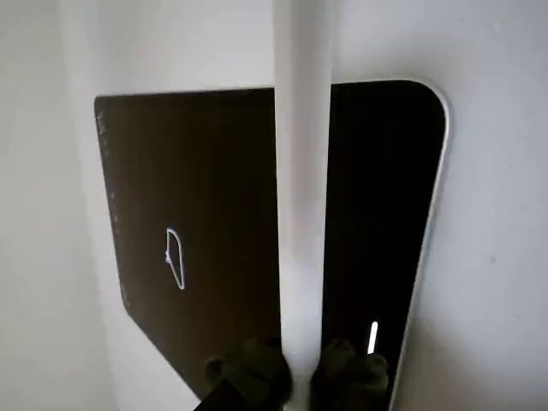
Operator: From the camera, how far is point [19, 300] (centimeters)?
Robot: 36.7 cm
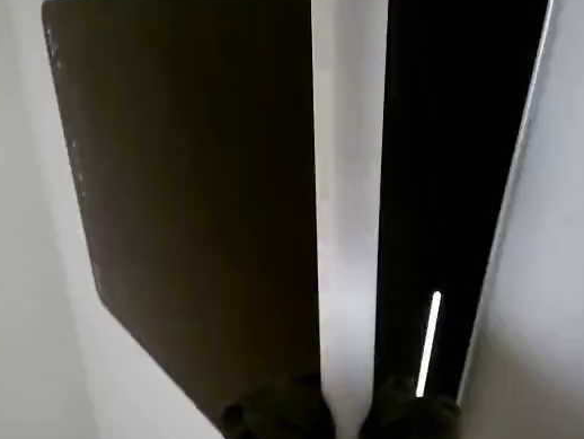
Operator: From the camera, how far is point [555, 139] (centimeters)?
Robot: 7.4 cm
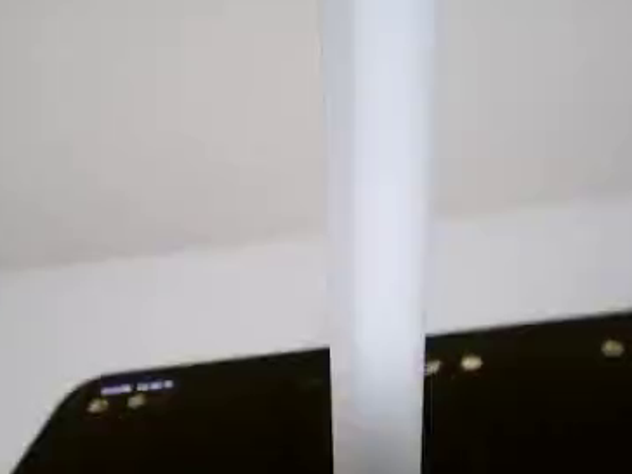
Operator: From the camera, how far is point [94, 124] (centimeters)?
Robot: 28.3 cm
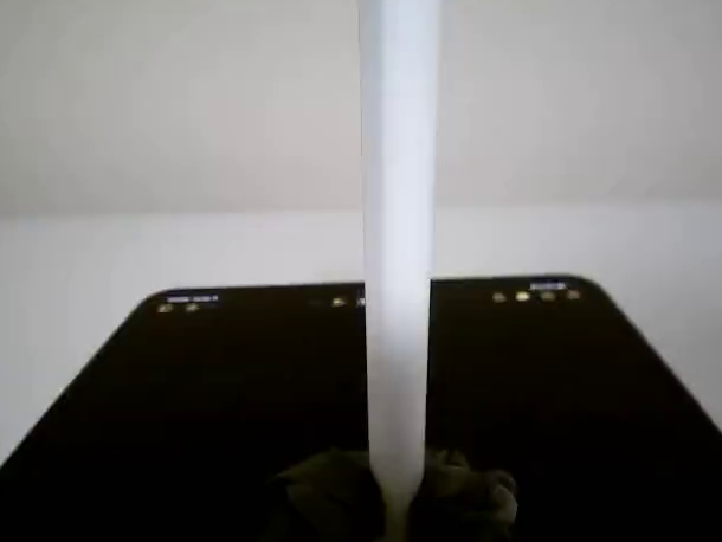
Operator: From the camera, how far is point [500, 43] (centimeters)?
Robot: 26.4 cm
